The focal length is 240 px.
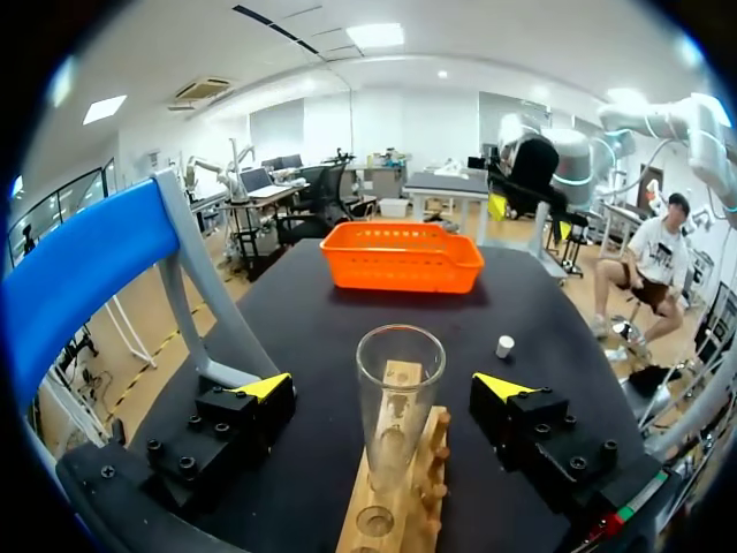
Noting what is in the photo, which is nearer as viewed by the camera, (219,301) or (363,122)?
(219,301)

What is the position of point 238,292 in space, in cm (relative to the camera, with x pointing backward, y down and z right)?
(-191.0, 3.6, -124.7)

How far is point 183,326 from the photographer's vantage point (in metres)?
0.222

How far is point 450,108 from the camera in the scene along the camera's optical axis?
12.368 feet

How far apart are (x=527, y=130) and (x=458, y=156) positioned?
4785 millimetres

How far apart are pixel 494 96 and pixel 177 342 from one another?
6.164 meters

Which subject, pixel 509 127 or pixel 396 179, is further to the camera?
pixel 396 179

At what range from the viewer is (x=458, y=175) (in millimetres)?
2315

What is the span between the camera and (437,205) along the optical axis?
3.762 metres

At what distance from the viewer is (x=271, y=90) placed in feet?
9.907

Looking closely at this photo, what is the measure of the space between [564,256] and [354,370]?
2566 millimetres

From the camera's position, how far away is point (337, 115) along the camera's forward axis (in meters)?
4.165

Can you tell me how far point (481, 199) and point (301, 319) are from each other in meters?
1.551

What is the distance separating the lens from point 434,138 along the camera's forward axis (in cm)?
416.0

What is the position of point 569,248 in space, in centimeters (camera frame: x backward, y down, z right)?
(-255.6, -53.9, 256.8)

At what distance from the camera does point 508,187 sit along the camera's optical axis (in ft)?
1.003

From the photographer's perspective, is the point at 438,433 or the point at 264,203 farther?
the point at 264,203

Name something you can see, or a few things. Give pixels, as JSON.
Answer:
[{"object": "test tube", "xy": [397, 399]}]
